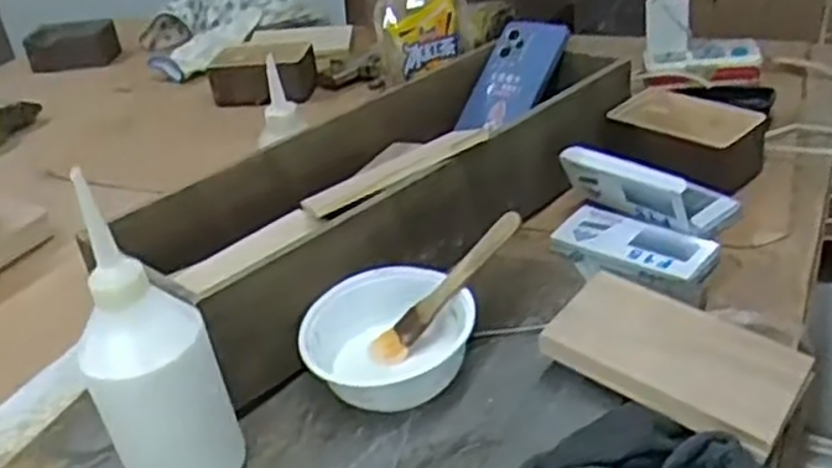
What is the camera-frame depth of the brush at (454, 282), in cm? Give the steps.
Opposite edges: (377, 362), (521, 221)
True size across the line of sight ≈ 13.9 cm
Size in the image = sqrt((521 - 377)^2 + (362 - 221)^2) = 202 px
Focal length ≈ 850 px
Depth = focal length * true size / size in the image = 850 * 13.9 / 202 = 58.5 cm
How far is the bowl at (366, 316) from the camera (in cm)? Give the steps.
Opposite edges: (298, 335), (470, 335)
True size across the line of sight ≈ 11.7 cm
Size in the image = 470 - 298 = 172 px
Depth = focal length * true size / size in the image = 850 * 11.7 / 172 = 57.8 cm
